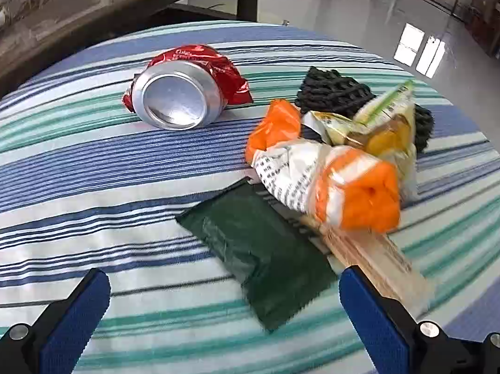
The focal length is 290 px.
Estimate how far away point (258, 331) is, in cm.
13.6
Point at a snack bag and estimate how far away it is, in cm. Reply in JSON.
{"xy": [346, 187], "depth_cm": 12.7}
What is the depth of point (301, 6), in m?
1.710
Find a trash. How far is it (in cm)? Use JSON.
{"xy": [281, 271], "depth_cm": 14.4}
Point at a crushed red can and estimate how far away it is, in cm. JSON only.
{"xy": [183, 89], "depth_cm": 18.1}
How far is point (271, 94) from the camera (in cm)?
25.2
